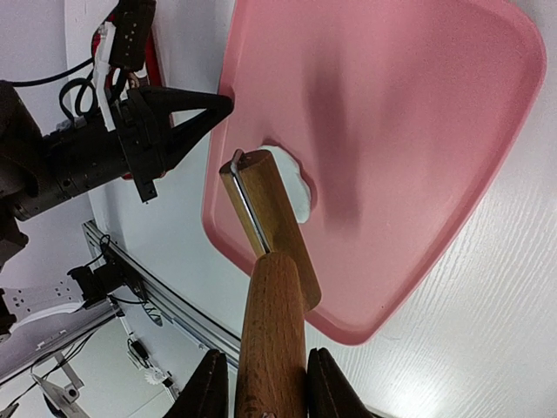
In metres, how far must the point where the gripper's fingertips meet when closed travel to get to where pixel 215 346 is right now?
0.42

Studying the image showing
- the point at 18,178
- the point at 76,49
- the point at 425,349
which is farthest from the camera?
the point at 76,49

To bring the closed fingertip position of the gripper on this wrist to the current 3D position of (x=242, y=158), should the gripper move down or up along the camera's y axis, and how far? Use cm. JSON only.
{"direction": "up", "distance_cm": 7.8}

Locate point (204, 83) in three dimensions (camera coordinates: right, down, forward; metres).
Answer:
(-0.067, -0.125, 0.275)

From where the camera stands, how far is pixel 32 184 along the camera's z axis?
16.0 cm

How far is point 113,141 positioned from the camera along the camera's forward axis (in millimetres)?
196

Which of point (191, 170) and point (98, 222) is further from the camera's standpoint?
point (98, 222)

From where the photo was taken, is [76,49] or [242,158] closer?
[242,158]

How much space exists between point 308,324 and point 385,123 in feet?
0.73

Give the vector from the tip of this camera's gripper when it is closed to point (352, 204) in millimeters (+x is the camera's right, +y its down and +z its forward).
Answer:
(59, -55, 129)

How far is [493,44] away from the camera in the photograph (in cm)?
12.1

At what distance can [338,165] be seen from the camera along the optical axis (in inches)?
8.62

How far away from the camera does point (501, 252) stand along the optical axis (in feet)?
0.53

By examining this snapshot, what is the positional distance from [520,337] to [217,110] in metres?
0.32

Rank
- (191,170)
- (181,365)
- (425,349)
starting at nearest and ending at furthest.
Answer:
1. (425,349)
2. (191,170)
3. (181,365)

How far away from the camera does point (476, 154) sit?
15.3 cm

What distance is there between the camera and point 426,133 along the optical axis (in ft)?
0.55

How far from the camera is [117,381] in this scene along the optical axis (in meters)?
1.34

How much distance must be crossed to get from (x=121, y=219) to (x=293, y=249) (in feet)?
1.66

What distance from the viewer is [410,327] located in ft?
0.75

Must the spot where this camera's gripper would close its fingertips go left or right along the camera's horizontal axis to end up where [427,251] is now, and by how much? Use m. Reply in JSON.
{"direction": "right", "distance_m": 0.111}

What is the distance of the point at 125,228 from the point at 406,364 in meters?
0.54

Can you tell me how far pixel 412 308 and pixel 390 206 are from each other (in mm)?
92

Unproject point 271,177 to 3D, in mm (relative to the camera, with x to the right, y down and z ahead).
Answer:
(0, -16, 152)

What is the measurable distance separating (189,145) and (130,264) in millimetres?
454

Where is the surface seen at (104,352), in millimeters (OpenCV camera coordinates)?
(-841, 717, 1230)

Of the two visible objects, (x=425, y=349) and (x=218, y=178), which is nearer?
(x=425, y=349)
